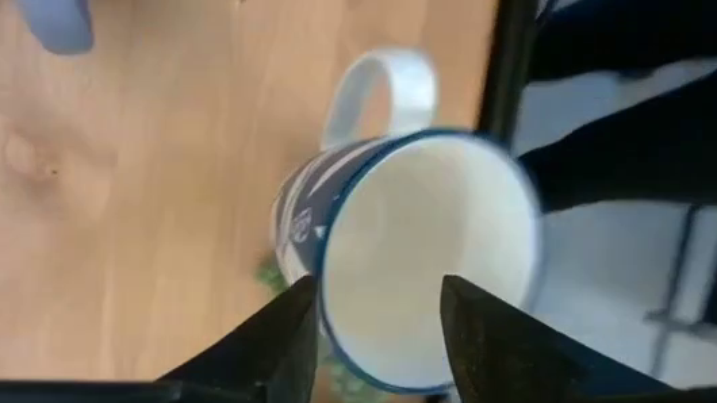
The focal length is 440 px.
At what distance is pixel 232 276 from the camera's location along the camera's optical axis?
0.731ft

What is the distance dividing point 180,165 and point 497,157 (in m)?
0.14

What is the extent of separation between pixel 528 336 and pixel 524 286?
87mm

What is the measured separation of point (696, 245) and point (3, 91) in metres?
1.45

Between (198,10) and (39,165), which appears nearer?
(39,165)

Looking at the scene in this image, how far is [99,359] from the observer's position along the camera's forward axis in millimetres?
200

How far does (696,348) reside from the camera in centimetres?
117.9

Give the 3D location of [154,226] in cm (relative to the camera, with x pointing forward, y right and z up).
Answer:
(20.4, -9.8, -1.2)

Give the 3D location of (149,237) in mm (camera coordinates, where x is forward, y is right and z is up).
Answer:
(203, -100, -17)

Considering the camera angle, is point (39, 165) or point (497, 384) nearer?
point (497, 384)

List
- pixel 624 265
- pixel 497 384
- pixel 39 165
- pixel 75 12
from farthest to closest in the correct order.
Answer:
pixel 624 265 > pixel 39 165 > pixel 75 12 > pixel 497 384

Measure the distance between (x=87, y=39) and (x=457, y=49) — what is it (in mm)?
202

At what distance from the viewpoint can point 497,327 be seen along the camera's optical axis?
3.05 inches

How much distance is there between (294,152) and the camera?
22.9cm

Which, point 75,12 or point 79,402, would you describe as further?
point 75,12

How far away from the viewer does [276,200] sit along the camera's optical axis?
0.741 ft

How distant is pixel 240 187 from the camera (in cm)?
21.9

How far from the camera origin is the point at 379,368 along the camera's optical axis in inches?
5.29

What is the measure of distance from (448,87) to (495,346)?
21.4cm

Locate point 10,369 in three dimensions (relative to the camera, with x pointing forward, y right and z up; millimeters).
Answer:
(184, -156, -75)

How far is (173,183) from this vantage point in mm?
206

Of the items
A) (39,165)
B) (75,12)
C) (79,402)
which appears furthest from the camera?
(39,165)

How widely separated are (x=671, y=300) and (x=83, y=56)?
1.46 meters
